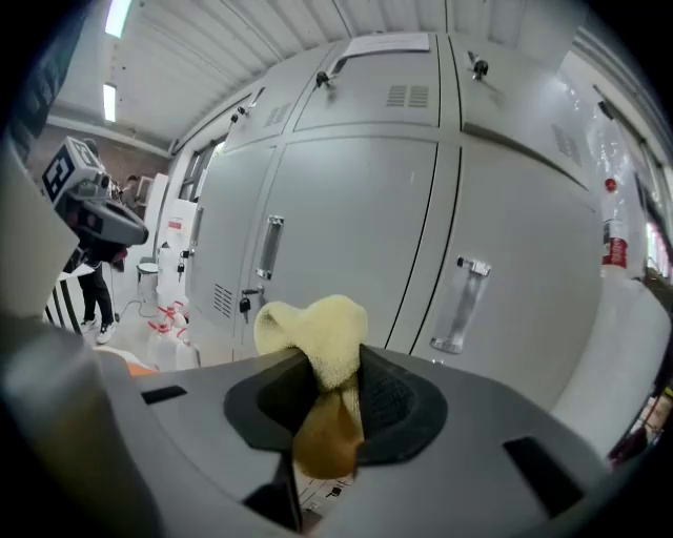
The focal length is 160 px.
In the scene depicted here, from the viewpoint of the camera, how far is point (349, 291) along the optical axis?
0.206 metres

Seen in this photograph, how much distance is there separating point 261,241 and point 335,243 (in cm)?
14.9

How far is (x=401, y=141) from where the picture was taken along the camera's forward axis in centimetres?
18.0

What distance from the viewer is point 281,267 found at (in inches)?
9.90

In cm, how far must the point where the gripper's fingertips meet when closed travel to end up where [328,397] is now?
4.0

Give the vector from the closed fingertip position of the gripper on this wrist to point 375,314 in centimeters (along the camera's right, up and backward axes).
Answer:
(5.4, -0.8, -8.6)

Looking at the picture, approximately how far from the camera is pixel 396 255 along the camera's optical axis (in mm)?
184

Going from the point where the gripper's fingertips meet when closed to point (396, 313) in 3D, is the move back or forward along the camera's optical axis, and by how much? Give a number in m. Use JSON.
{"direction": "forward", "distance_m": 0.076}

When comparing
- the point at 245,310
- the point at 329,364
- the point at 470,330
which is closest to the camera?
the point at 329,364

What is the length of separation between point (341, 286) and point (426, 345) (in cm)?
13.1

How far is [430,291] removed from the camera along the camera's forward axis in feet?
0.552

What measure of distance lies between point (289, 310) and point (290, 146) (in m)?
0.305

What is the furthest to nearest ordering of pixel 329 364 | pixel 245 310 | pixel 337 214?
1. pixel 245 310
2. pixel 337 214
3. pixel 329 364

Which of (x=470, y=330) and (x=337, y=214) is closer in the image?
(x=470, y=330)

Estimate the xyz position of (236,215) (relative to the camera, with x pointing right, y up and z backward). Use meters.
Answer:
(-0.222, 0.110, -0.301)

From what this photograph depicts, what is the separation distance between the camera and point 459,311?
6.06 inches

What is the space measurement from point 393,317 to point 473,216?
0.510 ft

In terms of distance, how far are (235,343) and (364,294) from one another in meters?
0.318

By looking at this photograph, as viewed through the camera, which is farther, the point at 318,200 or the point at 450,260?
the point at 318,200

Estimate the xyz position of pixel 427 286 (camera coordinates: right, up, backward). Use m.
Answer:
(0.103, -0.023, -0.170)

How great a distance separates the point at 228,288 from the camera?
0.307 m

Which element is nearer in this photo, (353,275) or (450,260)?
(450,260)

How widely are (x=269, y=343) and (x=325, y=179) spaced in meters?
0.226

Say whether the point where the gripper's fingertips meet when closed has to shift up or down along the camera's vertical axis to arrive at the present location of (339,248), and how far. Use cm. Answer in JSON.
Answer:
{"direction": "up", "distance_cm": 7.8}

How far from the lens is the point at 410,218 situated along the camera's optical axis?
7.02 inches

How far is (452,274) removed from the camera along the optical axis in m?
0.159

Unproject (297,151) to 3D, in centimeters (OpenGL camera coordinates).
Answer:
(-7.5, 20.9, -24.8)
